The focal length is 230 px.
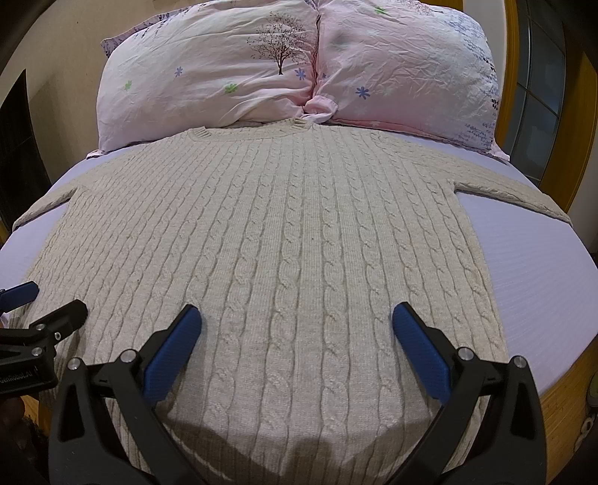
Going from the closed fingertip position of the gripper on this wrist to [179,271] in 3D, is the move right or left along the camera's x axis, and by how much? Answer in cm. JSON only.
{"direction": "left", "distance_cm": 6.8}

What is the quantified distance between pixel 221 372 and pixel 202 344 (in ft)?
0.054

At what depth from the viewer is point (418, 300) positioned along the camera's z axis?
0.107 m

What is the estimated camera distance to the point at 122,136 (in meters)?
0.367

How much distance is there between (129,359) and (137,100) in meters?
0.502

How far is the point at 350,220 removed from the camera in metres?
0.153

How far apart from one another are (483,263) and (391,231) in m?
0.073

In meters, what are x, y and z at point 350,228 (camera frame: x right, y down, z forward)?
(0.035, -0.008, 0.148)

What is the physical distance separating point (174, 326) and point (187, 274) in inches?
1.73

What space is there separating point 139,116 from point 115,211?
0.327 metres

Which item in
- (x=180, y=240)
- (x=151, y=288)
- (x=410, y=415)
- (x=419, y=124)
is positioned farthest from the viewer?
(x=419, y=124)

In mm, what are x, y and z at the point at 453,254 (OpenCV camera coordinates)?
(105, 10, 127)

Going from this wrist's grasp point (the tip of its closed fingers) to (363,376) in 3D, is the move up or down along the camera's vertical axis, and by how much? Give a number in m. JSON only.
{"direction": "down", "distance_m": 0.020}

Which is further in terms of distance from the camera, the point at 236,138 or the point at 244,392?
the point at 236,138

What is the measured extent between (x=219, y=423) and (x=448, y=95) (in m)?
0.522

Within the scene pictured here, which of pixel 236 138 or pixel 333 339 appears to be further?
pixel 236 138

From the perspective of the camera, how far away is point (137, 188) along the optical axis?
0.195 metres

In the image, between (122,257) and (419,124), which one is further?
(419,124)

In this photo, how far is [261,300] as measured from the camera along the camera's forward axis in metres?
0.110

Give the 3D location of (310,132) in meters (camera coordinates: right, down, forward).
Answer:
(0.021, -0.151, 0.297)

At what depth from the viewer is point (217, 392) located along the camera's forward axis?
0.247ft

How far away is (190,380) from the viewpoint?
0.078m

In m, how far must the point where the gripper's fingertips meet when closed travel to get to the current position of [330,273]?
0.027

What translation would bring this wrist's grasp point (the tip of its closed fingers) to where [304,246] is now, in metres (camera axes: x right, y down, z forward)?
(0.004, -0.033, 0.007)

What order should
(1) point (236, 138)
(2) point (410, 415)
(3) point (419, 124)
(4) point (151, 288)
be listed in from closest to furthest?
(2) point (410, 415), (4) point (151, 288), (1) point (236, 138), (3) point (419, 124)

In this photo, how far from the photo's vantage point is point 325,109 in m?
0.334

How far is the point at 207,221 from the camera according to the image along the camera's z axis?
0.154m
